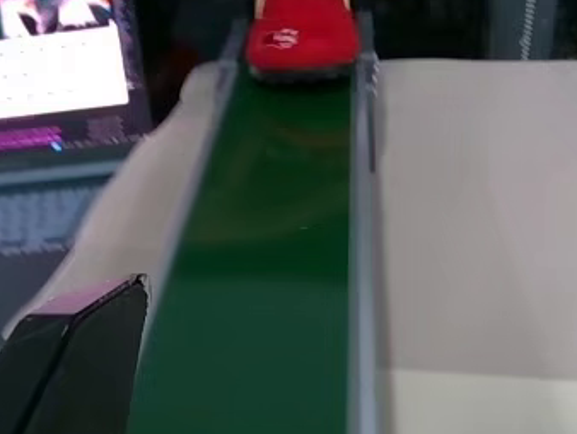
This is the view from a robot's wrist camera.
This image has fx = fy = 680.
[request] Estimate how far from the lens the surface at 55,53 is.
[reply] 60.9 centimeters
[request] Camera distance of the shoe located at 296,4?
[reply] 39.2 centimeters
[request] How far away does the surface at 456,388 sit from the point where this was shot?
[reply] 27.7 centimeters
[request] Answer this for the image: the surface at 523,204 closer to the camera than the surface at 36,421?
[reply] no
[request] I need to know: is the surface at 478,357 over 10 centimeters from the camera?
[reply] yes
